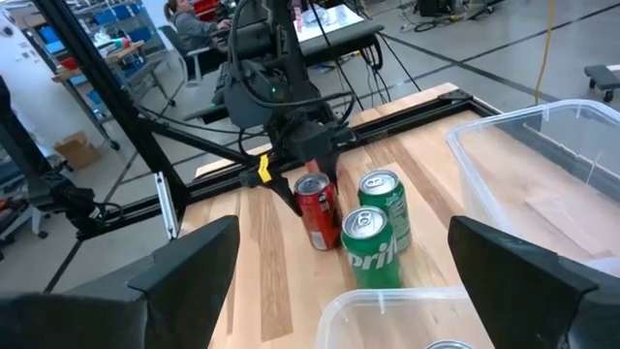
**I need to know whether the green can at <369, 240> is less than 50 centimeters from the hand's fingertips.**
Yes.

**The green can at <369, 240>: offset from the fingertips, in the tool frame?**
Right by 5.4 centimeters, down by 14.2 centimeters, forward by 21.9 centimeters.

